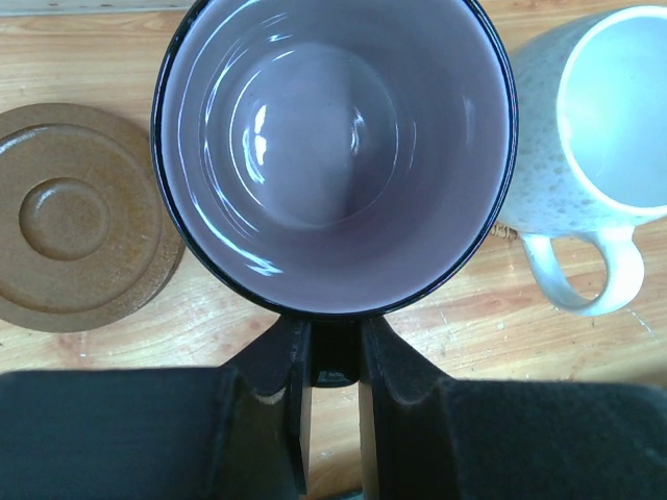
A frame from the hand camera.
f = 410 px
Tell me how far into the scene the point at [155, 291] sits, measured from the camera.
Around 20.0 centimeters

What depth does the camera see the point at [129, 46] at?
Around 20.4 centimeters

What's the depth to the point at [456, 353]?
Around 24.1 centimeters

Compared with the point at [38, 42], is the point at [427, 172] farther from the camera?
No

